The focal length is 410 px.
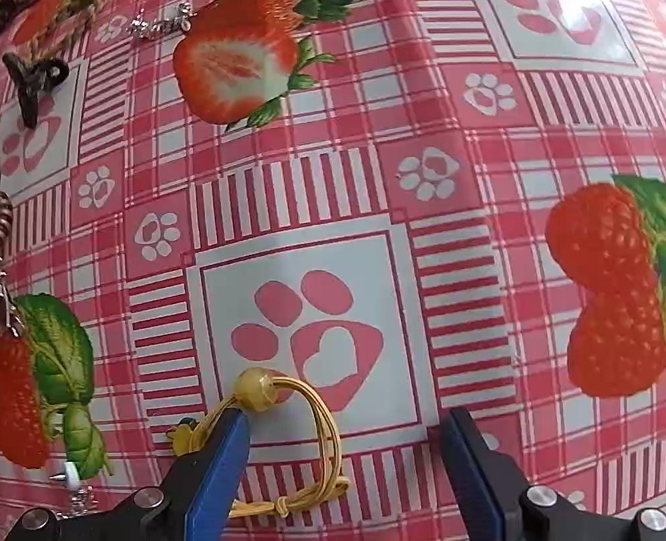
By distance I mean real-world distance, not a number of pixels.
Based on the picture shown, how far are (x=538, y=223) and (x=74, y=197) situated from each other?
0.587 ft

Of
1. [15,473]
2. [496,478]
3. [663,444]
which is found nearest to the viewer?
[496,478]

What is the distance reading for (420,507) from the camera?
0.115m

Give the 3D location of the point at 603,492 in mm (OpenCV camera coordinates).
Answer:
(98, 77, 107)

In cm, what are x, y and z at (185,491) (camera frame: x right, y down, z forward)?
(-3.2, 4.6, 7.3)

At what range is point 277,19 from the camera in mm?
145

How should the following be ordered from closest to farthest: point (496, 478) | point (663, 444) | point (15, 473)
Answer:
point (496, 478) → point (663, 444) → point (15, 473)

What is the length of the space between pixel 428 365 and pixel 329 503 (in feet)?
0.184

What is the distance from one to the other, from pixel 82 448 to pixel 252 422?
0.080 m

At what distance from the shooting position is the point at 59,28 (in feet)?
0.550

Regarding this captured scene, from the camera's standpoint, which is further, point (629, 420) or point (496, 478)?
point (629, 420)

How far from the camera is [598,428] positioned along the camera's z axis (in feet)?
0.364

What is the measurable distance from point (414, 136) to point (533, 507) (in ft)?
0.375

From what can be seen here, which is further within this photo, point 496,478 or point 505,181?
point 505,181

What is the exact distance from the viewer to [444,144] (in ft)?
0.423

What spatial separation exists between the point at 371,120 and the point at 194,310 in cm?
8.8

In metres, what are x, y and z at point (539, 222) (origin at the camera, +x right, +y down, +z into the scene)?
(0.068, -0.017, 0.123)

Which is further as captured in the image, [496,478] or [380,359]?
[380,359]

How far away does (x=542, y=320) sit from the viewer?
4.66 inches

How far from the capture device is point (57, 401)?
0.137 m

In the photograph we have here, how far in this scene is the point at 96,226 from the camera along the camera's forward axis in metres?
0.144

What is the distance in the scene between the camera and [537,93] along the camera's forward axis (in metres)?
0.129

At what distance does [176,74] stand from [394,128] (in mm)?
93
